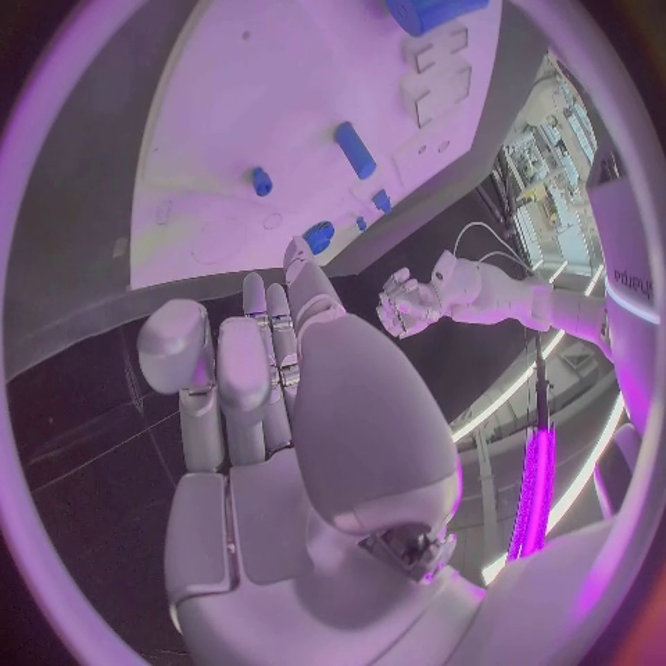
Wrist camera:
[INFO] closest between pixel (322,257) and pixel (237,210): pixel (237,210)
[INFO] pixel (261,211) depth estimate (centimeters): 17.9
[INFO] pixel (333,250) distance to camera (centimeters): 41.0
[INFO] camera depth of pixel (466,221) (centimeters): 58.3
[INFO] est. distance pixel (226,164) to pixel (322,257) (centimeters): 31.2
[INFO] Euclidean pixel (301,207)–pixel (466,221) (centimeters): 74.6
[INFO] distance camera to pixel (226,164) (centimeters): 10.8
[INFO] depth of pixel (301,207) (centimeters): 21.2
